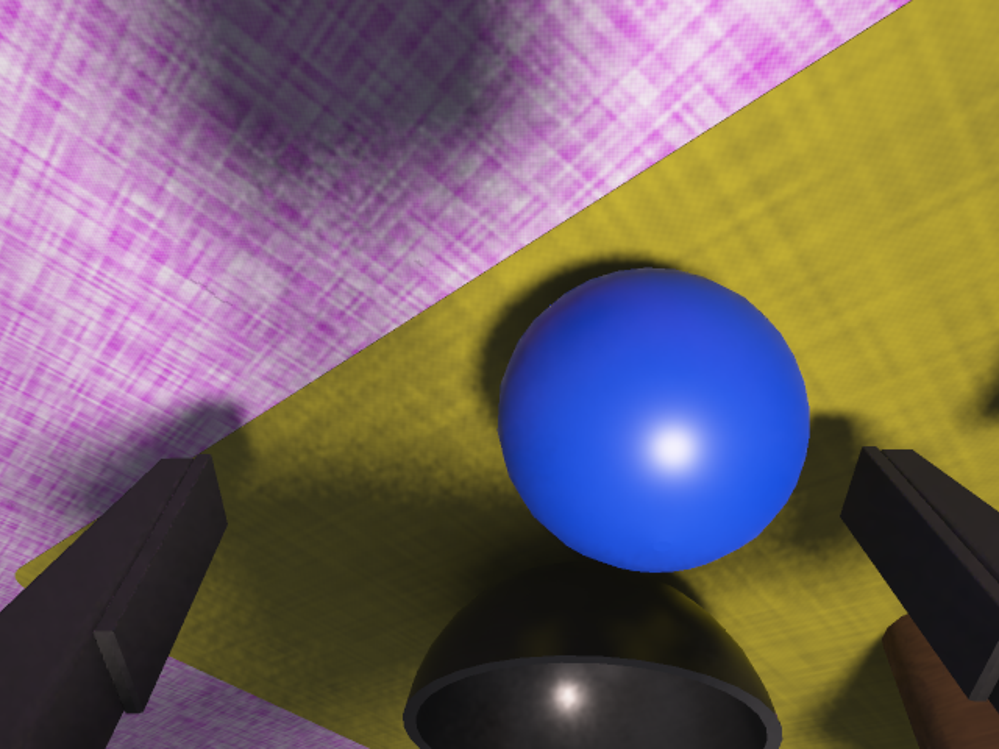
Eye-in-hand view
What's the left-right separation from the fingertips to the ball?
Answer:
Looks like 0.4 inches right.
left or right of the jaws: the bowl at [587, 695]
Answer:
Going by the photo, right.
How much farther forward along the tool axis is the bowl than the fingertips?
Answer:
Approximately 1.3 inches.
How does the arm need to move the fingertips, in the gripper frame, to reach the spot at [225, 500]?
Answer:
The spot at [225, 500] is 2.7 inches left, 1.3 inches down and 1.4 inches forward.
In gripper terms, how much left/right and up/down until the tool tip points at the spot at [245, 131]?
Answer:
Shift it 1.7 inches left and 2.1 inches up.
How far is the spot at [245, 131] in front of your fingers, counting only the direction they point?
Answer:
Approx. 0.5 inches.
